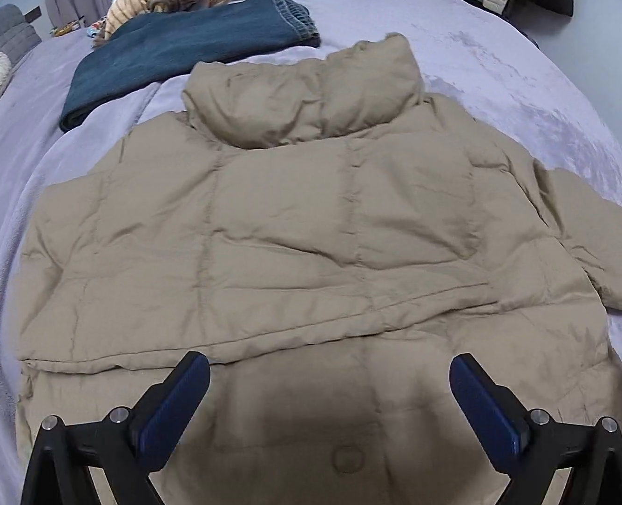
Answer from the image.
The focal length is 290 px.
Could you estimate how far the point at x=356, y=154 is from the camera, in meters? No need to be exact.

Approximately 0.20m

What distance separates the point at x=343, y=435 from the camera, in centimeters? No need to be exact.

Approximately 12cm

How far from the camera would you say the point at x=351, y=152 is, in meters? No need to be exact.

Approximately 0.20m

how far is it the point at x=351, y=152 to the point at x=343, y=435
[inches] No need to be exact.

Approximately 7in

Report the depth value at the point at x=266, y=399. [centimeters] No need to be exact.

Approximately 13cm

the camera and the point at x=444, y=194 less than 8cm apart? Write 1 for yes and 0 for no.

0

